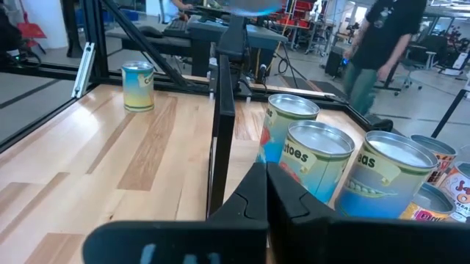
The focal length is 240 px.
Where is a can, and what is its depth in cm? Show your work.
Pixel: (316, 158)
Edge pixels: (284, 145), (344, 171)
Size in pixels = √((344 - 284)² + (171 - 145)²) = 65 px
True size ≈ 6.3 cm
Distance from the camera = focal length × true size / size in pixels = 240 × 6.3 / 65 = 23.3 cm
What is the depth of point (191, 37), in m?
1.070
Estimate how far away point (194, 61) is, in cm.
109.3
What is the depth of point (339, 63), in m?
4.224
